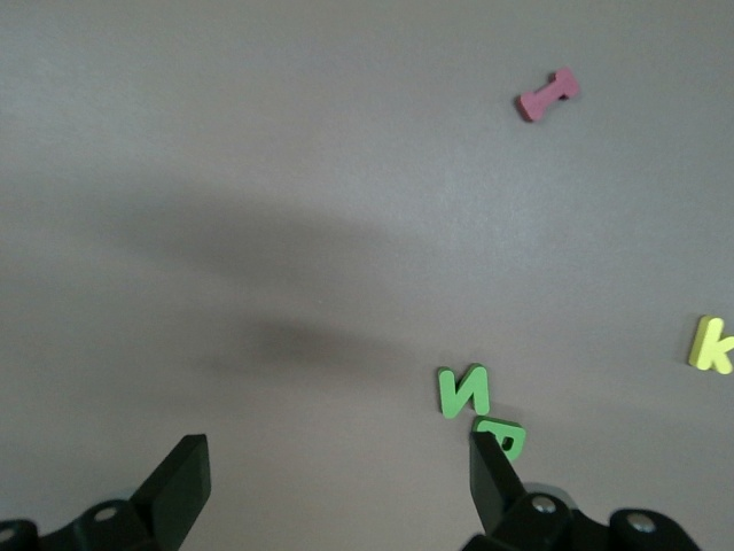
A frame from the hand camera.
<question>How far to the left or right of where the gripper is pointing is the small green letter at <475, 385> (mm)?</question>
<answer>right: 77 millimeters</answer>
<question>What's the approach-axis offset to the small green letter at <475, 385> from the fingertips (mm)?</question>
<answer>about 107 millimeters</answer>
